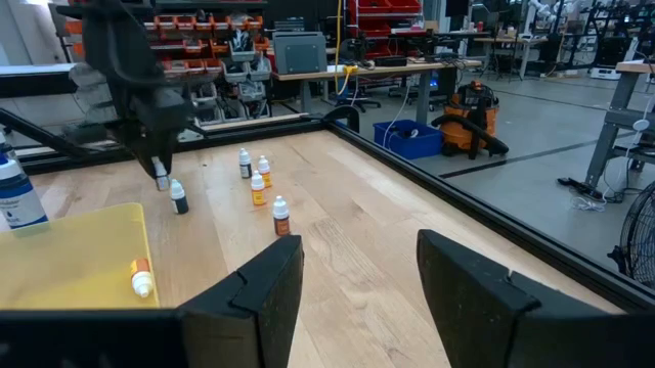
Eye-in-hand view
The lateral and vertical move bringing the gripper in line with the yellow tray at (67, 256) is two hundred seventy-two millimetres to the left and one hundred twenty-five millimetres down.
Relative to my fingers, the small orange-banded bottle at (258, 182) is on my left.
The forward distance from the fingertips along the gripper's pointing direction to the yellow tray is one hundred eighty-six millimetres.
